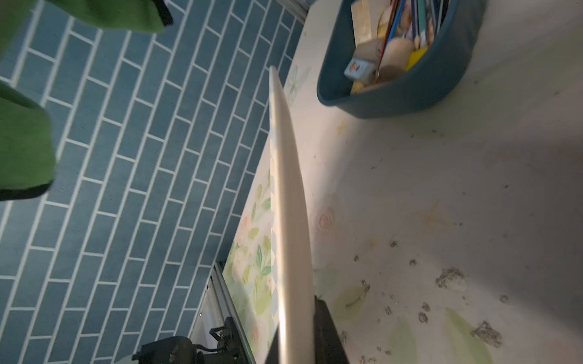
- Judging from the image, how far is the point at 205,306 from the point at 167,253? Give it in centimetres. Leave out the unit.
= 17.7
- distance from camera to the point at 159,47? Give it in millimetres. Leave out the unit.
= 507
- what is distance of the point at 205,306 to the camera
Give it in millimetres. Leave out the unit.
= 617
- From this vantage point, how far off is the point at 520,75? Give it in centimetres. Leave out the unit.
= 16.6
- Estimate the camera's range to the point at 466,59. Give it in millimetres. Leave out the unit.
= 198
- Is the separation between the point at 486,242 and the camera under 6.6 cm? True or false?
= false
